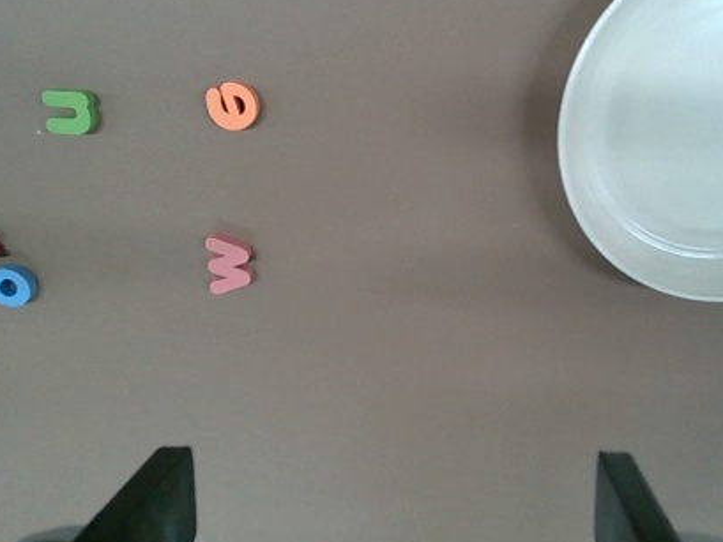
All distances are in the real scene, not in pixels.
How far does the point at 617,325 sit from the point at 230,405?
24.9 centimetres

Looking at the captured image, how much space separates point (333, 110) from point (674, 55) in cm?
18.2

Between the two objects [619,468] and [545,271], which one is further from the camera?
[545,271]

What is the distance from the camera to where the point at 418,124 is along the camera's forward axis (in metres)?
0.365

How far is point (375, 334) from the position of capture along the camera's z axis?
0.425 m

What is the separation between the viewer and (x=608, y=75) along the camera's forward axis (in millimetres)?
335

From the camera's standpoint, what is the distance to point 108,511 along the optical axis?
132 millimetres

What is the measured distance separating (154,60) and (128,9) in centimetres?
2.8

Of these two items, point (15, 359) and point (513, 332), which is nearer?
point (513, 332)

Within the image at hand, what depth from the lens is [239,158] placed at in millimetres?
384

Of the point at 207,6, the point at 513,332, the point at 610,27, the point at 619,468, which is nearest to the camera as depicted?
the point at 619,468

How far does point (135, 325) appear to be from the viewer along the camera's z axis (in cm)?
43.9

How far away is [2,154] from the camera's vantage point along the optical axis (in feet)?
1.306

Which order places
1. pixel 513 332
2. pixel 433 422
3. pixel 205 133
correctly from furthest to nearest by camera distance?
pixel 433 422
pixel 513 332
pixel 205 133

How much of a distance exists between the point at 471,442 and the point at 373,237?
0.517ft

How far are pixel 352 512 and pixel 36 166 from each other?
0.979 ft

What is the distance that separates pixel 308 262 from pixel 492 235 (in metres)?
0.108

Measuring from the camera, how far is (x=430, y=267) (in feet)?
1.317

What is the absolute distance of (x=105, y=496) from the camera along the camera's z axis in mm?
502

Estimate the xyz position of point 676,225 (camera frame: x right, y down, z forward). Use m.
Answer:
(0.178, -0.025, 0.368)

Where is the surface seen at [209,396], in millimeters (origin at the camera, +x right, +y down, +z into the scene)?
(-95, 79, 457)

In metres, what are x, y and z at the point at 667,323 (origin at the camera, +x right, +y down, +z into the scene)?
(0.186, 0.033, 0.402)

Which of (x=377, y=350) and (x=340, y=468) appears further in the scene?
(x=340, y=468)
